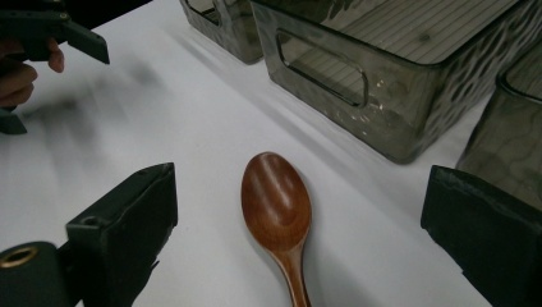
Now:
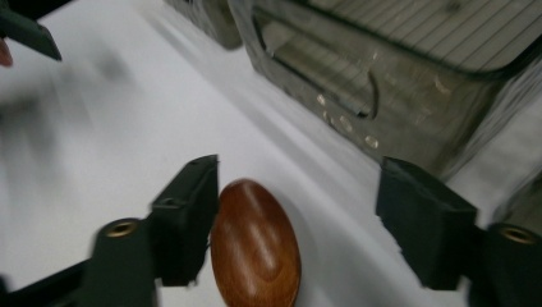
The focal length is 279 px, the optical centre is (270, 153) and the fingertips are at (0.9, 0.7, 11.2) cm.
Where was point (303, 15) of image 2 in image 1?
[317, 33]
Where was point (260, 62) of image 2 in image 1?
[276, 71]
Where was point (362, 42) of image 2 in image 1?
[357, 51]
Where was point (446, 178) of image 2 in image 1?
[416, 154]
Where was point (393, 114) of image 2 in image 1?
[377, 103]
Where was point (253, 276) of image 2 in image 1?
[275, 220]
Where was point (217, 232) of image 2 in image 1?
[246, 190]
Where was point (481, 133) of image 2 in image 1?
[436, 115]
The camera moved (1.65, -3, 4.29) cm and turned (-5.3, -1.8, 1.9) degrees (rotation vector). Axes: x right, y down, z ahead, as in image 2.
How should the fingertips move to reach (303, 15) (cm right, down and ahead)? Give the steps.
Same point in image 1: (317, 33)
Lens distortion: small
With the camera's turn undone = (317, 33) rotated by (5.3, 1.8, -1.9) degrees = (324, -2)
Shift in x = 324 − 303 = 21 px
Pixels from centre = 324 − 270 = 54 px
Depth = (focal length × move right − pixels from centre × move ahead) / shift = (279 × 1.65 − 54 × 4.29) / 21 = (460.35 − 231.66) / 21 = 228.69 / 21 = 10.9 cm
Right of the camera = (x − centre x) × depth / focal length = (303 − 270) × 10.9 / 279 = 1.3 cm
Down from the camera = (y − centre y) × depth / focal length = (15 − 153) × 10.9 / 279 = -5.4 cm
Offset = (right, down, depth) − fingertips = (1.3, -5.4, 10.9) − (0.9, 0.7, 11.2) = (0.4, -6.1, -0.3) cm
If I closed now, would that point be between the fingertips? no
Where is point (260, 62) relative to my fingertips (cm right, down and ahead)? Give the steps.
Same point in image 1: (276, 71)
Lens distortion: small
With the camera's turn undone = (276, 71) rotated by (5.3, 1.8, -1.9) degrees = (282, 42)
Shift in x = 282 − 260 = 22 px
Pixels from centre = 282 − 270 = 12 px
Depth = (focal length × move right − pixels from centre × move ahead) / shift = (279 × 1.65 − 12 × 4.29) / 22 = (460.35 − 51.48) / 22 = 408.87 / 22 = 18.6 cm
Right of the camera = (x − centre x) × depth / focal length = (260 − 270) × 18.6 / 279 = -0.7 cm
Down from the camera = (y − centre y) × depth / focal length = (62 − 153) × 18.6 / 279 = -6.1 cm
Offset = (right, down, depth) − fingertips = (-0.7, -6.1, 18.6) − (0.9, 0.7, 11.2) = (-1.6, -6.8, 7.4) cm
If I closed now, would that point be between the fingertips? no
